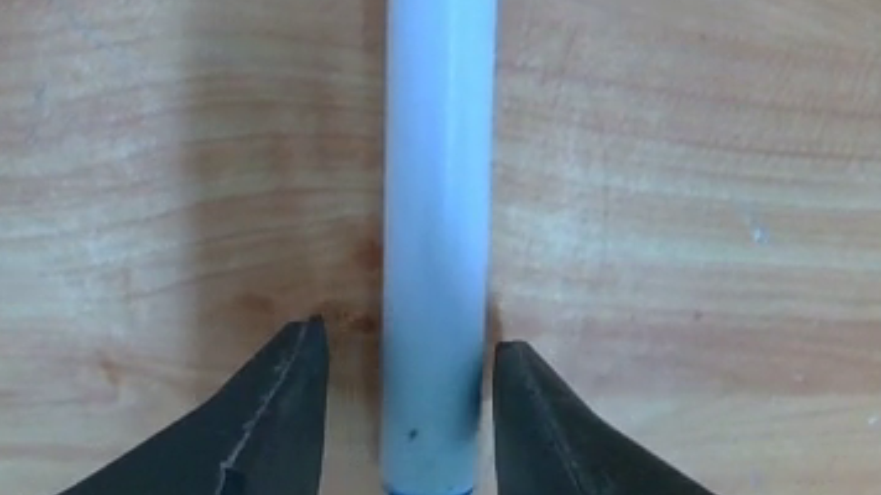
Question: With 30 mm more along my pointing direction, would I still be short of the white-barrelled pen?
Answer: Nope

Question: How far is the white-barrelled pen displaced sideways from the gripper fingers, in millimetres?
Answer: 5 right

